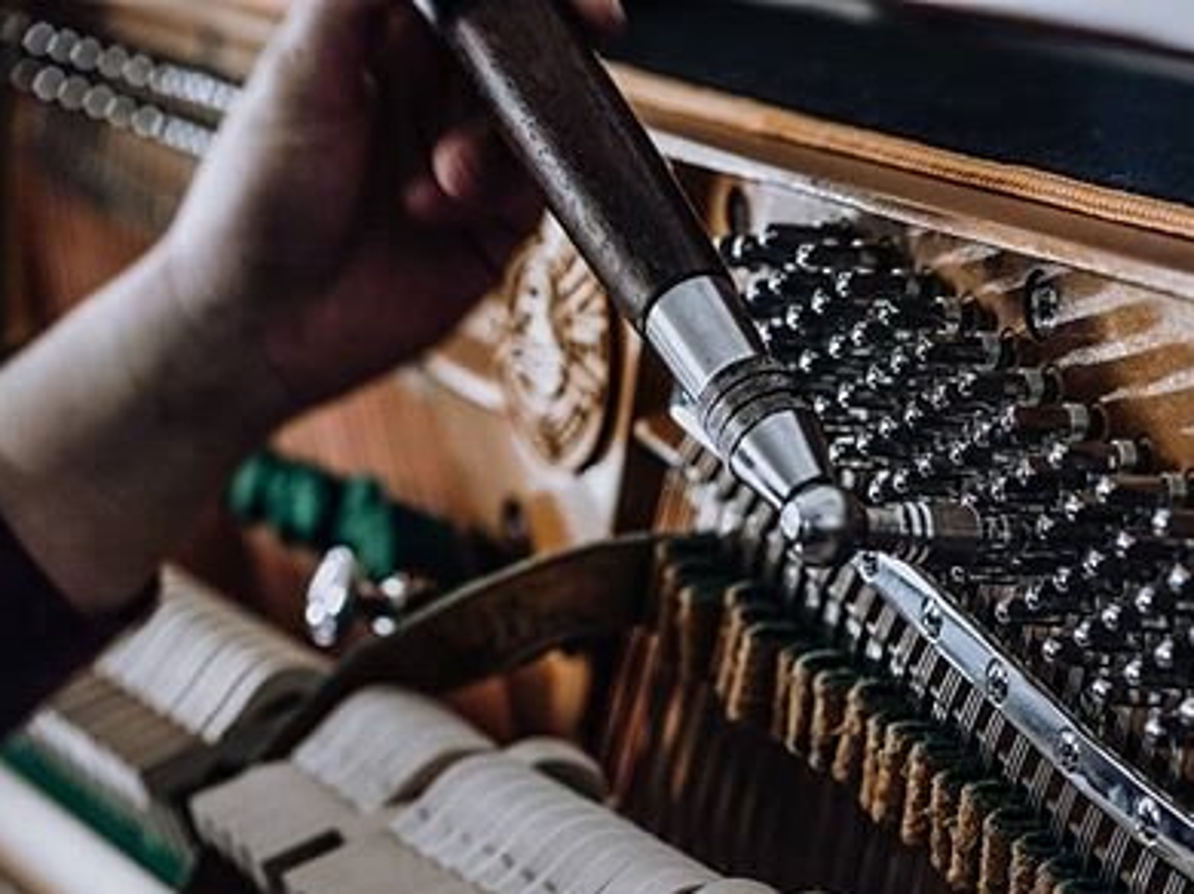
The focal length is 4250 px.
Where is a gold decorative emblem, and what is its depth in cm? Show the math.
Position in the image: (558, 350)
Endpoints: (546, 221), (567, 466)
Apparent span = sqrt((567 - 546)^2 + (466 - 221)^2) = 246 px
Real span: about 7.5 cm
Depth = focal length * real span / apparent span = 4250 * 7.5 / 246 = 129.6 cm
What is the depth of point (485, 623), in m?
1.253
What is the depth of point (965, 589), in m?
1.099
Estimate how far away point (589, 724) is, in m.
1.299
